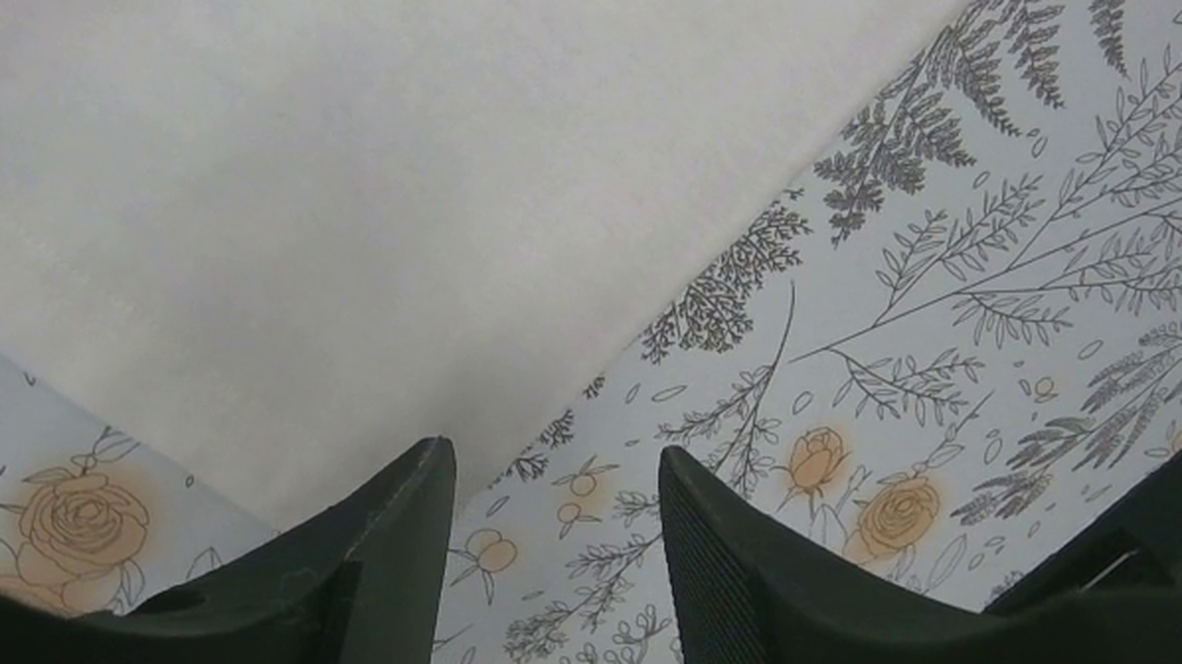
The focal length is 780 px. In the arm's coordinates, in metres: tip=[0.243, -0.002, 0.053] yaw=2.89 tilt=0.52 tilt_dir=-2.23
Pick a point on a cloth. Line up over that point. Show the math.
Cloth: pixel (329, 170)
Where the gripper would land: (513, 372)
Error right in the picture: about -0.038 m
Error up in the picture: about 0.049 m
Picture right, in the arm's axes = (cos(yaw), sin(yaw)) = (cos(2.89), sin(2.89)) = (-0.969, 0.249)
Picture up, in the arm's axes = (-sin(yaw), cos(yaw)) = (-0.249, -0.969)
Move = error right * picture right + error up * picture up = -0.038 * (-0.969, 0.249) + 0.049 * (-0.249, -0.969) = (0.025, -0.057) m
New position = tip + move = (0.243, -0.002) + (0.025, -0.057) = (0.268, -0.059) m
Length of the move = sqrt(0.025^2 + (-0.057)^2) = 0.062 m
Lined up before moving (within 0.02 m)? 0.062 >= 0.02, so no
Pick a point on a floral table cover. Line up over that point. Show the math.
Floral table cover: pixel (943, 348)
Where the gripper would land: (513, 372)
Error right in the picture: about 0.120 m
Error up in the picture: about -0.003 m
Picture right, in the arm's axes = (cos(yaw), sin(yaw)) = (cos(2.89), sin(2.89)) = (-0.969, 0.249)
Picture up, in the arm's axes = (-sin(yaw), cos(yaw)) = (-0.249, -0.969)
Move = error right * picture right + error up * picture up = 0.120 * (-0.969, 0.249) + (-0.003) * (-0.249, -0.969) = (-0.116, 0.033) m
New position = tip + move = (0.243, -0.002) + (-0.116, 0.033) = (0.127, 0.031) m
Length of the move = sqrt((-0.116)^2 + 0.033^2) = 0.121 m
Lined up before moving (within 0.02 m)? 0.121 >= 0.02, so no
